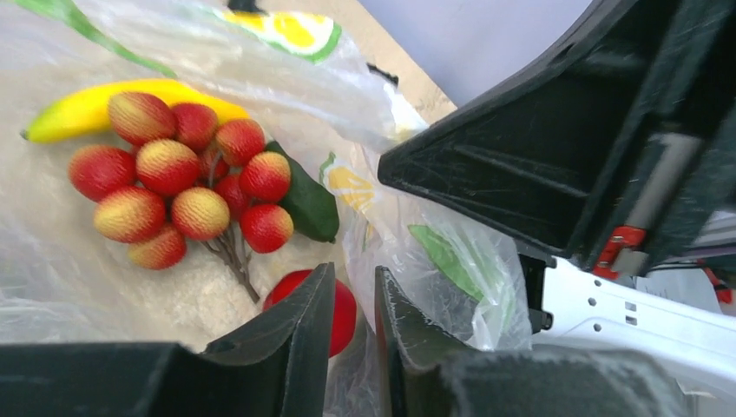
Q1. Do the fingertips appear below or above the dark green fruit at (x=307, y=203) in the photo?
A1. In the photo, the fingertips are below the dark green fruit at (x=307, y=203).

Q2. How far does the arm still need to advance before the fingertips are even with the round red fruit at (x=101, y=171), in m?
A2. Something like 0.097 m.

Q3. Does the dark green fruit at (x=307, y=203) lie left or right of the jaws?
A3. It's left for the dark green fruit at (x=307, y=203).

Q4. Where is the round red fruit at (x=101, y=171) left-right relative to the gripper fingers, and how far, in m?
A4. 0.167 m to the left, approximately.

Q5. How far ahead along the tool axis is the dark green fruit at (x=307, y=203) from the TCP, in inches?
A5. Around 5.1 in to go.

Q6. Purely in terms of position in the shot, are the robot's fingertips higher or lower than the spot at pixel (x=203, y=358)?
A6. The robot's fingertips are higher in the shot.

